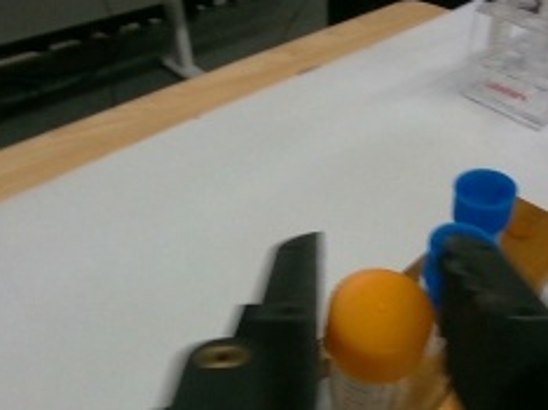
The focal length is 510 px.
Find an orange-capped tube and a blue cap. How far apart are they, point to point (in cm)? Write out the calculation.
Orange-capped tube: at (380, 312), depth ≈ 8.9 cm
Blue cap: at (485, 197), depth ≈ 13.5 cm
Difference across the image ≈ 4.1 cm
Depth difference = 13.5 - 8.9 = 4.6 cm
Total distance = sqrt(difference across the image^2 + depth difference^2) = sqrt(4.1^2 + 4.6^2) = 6.2 cm
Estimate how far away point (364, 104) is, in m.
0.42
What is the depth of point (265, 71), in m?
0.50
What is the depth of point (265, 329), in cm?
7.2
